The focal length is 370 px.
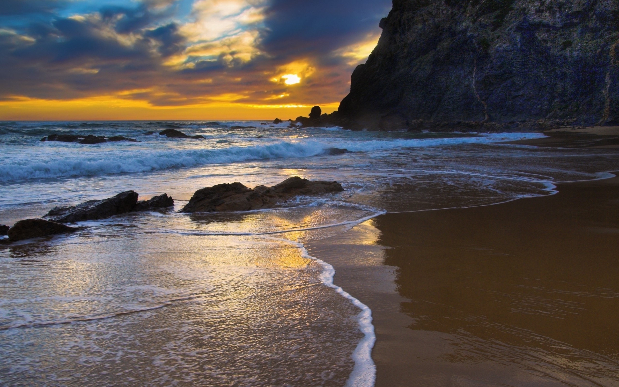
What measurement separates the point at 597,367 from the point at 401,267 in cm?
156

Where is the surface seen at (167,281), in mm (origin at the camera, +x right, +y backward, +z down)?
(-1060, -2773, 654)

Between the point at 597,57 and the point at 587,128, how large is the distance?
8.80 m

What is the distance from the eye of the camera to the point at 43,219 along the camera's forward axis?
14.6 feet

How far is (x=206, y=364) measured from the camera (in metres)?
1.72

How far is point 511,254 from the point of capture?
11.1 ft

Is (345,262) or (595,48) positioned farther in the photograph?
(595,48)

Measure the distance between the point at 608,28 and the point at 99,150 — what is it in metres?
45.7

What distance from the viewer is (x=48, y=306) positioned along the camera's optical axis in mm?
2371

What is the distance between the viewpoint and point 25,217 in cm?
564

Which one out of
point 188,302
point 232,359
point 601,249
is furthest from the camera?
point 601,249

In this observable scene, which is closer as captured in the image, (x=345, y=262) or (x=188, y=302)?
(x=188, y=302)

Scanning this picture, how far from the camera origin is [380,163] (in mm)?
12492

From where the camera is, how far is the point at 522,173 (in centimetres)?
941

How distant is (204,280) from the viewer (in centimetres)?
277

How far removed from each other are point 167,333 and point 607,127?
39578 millimetres

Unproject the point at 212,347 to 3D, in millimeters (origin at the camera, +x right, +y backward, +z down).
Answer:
(-484, -1849, 766)

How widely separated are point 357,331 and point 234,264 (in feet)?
4.72

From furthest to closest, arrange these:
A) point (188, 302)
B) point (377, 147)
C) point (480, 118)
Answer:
point (480, 118), point (377, 147), point (188, 302)

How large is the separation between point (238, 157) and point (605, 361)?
1489 cm

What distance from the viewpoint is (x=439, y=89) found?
1828 inches

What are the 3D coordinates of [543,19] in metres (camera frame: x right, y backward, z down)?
(24.91, -39.50, -18.43)
